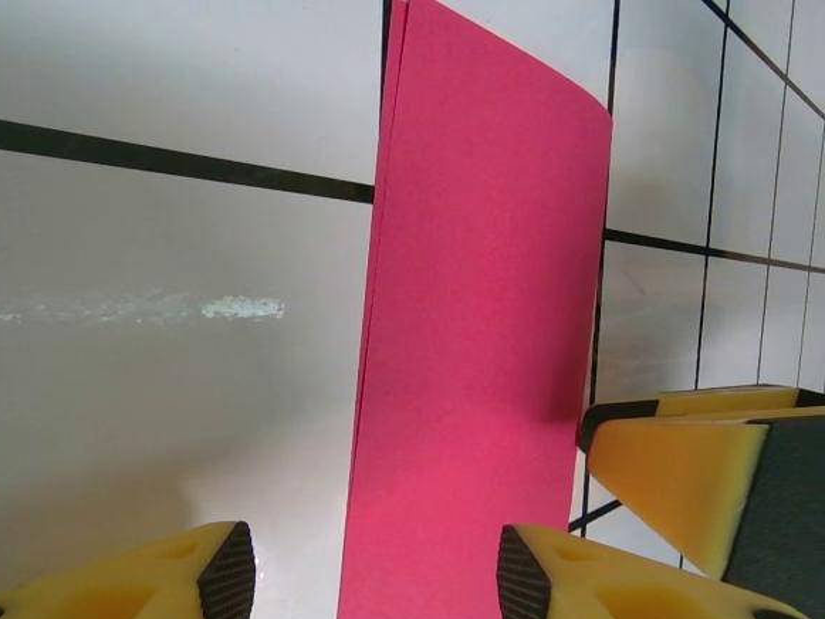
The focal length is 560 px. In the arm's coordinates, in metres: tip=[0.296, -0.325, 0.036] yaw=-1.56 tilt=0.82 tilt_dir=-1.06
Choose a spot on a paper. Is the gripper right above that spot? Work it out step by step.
Paper: at (494, 148)
Where the gripper would land: (286, 504)
Offset right in the image ~ 0.065 m
Offset up in the image ~ 0.079 m
Image right, in the arm's axes = (cos(yaw), sin(yaw)) = (cos(-1.56), sin(-1.56)) = (0.011, -1.000)
Image up, in the arm's axes = (-sin(yaw), cos(yaw)) = (1.000, 0.011)
Move = offset right * image right + offset up * image up = 0.065 * (0.011, -1.000) + 0.079 * (1.000, 0.011) = (0.080, -0.064) m
Goal = tip + move = (0.296, -0.325) + (0.080, -0.064) = (0.376, -0.389) m
Distance to move = sqrt(0.080**2 + (-0.064)**2) = 0.102 m
Lined up (within 0.02 m)? 0.102 >= 0.02, so no
